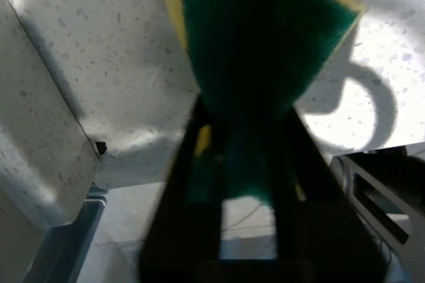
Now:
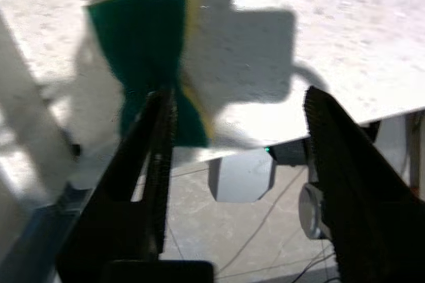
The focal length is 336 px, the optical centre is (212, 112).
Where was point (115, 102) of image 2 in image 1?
[148, 95]
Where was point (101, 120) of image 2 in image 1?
[130, 115]
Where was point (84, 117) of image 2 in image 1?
[108, 111]
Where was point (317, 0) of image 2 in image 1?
out of view
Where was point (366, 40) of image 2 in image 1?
out of view
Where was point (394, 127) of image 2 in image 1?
out of view
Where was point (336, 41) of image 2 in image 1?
out of view
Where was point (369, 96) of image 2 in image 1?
out of view
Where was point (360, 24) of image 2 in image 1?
out of view
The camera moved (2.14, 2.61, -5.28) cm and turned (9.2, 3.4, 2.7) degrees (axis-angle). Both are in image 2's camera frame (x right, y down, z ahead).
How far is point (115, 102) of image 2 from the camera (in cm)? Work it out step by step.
Match in image 1: (148, 95)
Lens distortion: small
With the camera's turn undone = (148, 95) rotated by (-9.2, -3.4, -2.7) degrees = (127, 153)
Parallax in y = 153 - 102 = 51 px
Pixels from centre = 153 - 112 = 41 px
Depth = (focal length * move down - pixels from centre * move ahead) / parallax = (336 * 2.61 - 41 * (-5.28)) / 51 = (876.96 - (-216.48)) / 51 = 1093.44 / 51 = 21.4 cm
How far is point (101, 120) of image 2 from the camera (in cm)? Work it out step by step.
Match in image 1: (130, 115)
Lens distortion: small
With the camera's turn undone = (130, 115) rotated by (-9.2, -3.4, -2.7) degrees = (109, 175)
Parallax in y = 175 - 120 = 55 px
Pixels from centre = 175 - 112 = 63 px
Depth = (focal length * move down - pixels from centre * move ahead) / parallax = (336 * 2.61 - 63 * (-5.28)) / 55 = (876.96 - (-332.64)) / 55 = 1209.6 / 55 = 22.0 cm
